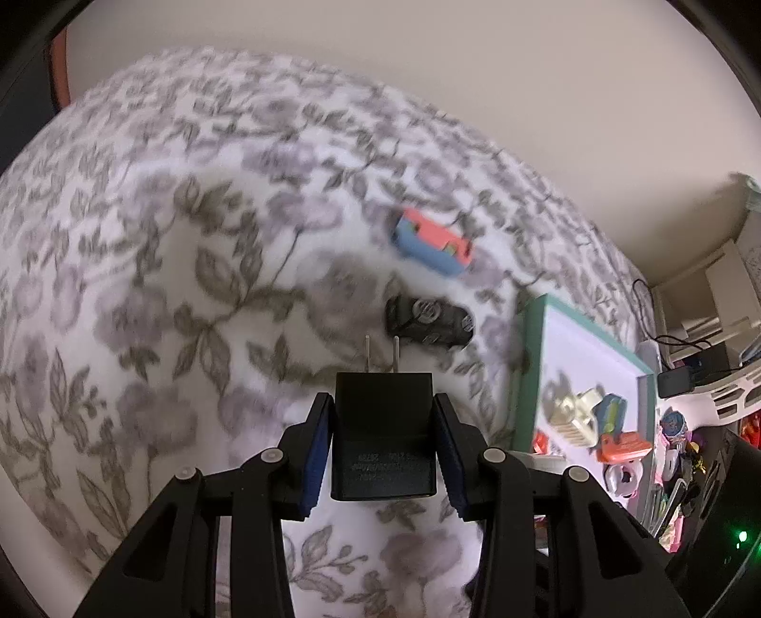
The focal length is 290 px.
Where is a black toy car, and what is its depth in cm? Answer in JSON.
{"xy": [424, 320], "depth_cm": 19.8}
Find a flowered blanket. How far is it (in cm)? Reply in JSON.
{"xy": [199, 256], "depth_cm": 18.7}
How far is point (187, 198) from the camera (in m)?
0.197
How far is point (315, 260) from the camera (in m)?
0.217
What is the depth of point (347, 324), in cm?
20.8
